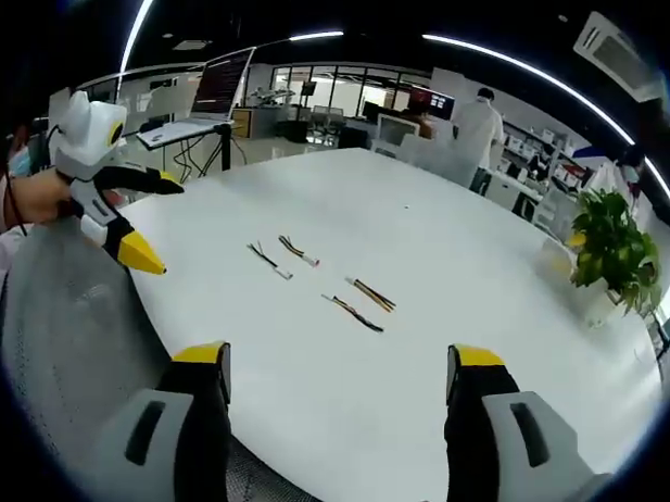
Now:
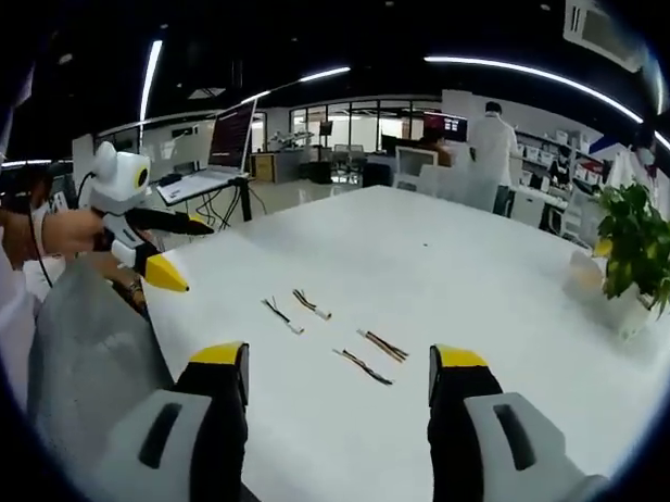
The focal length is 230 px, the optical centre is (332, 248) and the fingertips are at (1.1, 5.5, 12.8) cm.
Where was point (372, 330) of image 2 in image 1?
[360, 279]
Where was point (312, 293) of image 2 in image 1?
[297, 241]
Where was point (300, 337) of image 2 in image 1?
[288, 282]
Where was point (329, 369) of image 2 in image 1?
[318, 315]
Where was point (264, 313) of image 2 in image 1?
[250, 257]
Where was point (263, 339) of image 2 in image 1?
[250, 284]
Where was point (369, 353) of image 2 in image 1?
[359, 301]
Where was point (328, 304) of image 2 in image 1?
[315, 252]
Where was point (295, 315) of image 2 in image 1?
[283, 260]
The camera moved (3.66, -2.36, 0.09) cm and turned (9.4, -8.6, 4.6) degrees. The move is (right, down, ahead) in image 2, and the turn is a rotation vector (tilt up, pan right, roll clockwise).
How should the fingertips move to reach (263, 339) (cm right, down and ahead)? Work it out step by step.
In image 1: (250, 284)
Lens distortion: too large to triangulate
Estimated depth: about 29.1 cm
Right of the camera: about -9.6 cm
Down from the camera: about 12.7 cm
Offset = (right, down, depth) - fingertips = (-9.6, 12.7, 29.1) - (1.1, 5.5, 12.8) = (-10.7, 7.2, 16.3) cm
Between the fingers? no
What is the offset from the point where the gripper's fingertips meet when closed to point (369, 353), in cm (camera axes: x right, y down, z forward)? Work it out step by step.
In image 1: (359, 301)
Lens distortion: too large to triangulate
Estimated depth: about 27.5 cm
Right of the camera: about 4.8 cm
Down from the camera: about 13.8 cm
Offset = (right, down, depth) - fingertips = (4.8, 13.8, 27.5) - (1.1, 5.5, 12.8) = (3.7, 8.3, 14.7) cm
Between the fingers? no
